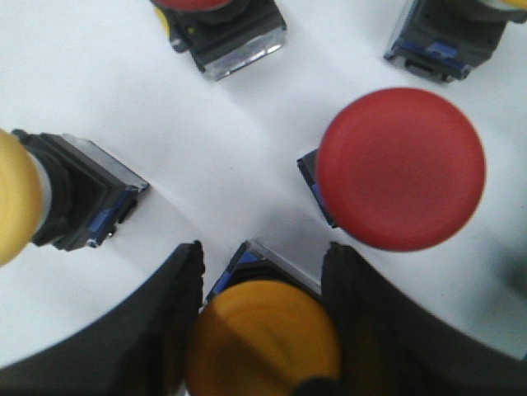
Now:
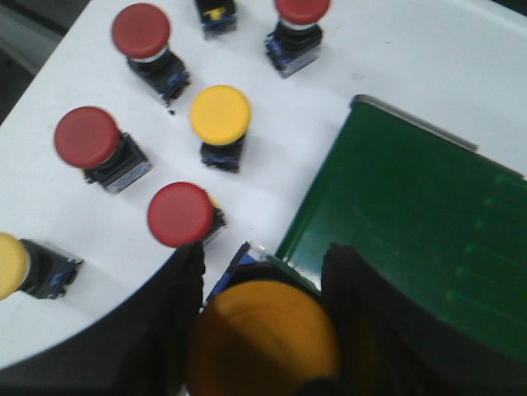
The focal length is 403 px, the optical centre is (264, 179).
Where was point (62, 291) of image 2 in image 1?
[113, 231]
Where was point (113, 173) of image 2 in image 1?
[222, 41]
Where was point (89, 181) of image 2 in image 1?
[176, 47]
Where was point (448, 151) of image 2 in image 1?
out of view
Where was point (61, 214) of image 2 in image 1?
[119, 100]
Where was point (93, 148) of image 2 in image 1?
out of view
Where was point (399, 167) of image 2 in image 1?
out of view
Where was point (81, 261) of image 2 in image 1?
[146, 187]
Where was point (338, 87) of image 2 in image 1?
out of view
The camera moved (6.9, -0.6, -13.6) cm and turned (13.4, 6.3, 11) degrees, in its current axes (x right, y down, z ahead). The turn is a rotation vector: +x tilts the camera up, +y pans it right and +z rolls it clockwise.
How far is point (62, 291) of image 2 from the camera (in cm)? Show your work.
In image 1: (113, 231)
Lens distortion: small
With the camera's turn undone = (113, 231) rotated by (-13.4, -6.3, -11) degrees = (71, 373)
Disparity in y = 373 - 291 = 82 px
Pixels from centre = 373 - 179 = 194 px
Depth = (focal length · move down - pixels from centre · move ahead) / disparity = (403 · (-0.6) - 194 · (-13.6)) / 82 = (-241.8 - (-2638.4)) / 82 = 2396.6 / 82 = 29.2 cm
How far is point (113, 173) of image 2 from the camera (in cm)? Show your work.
In image 1: (222, 41)
Lens distortion: small
With the camera's turn undone = (222, 41) rotated by (-13.4, -6.3, -11) degrees = (163, 152)
Disparity in x = 163 - 113 = 50 px
Pixels from centre = 163 - 264 = -101 px
Depth = (focal length · move right - pixels from centre · move ahead) / disparity = (403 · 6.9 - (-101) · (-13.6)) / 50 = (2780.7 - 1373.6) / 50 = 1407.1 / 50 = 28.1 cm
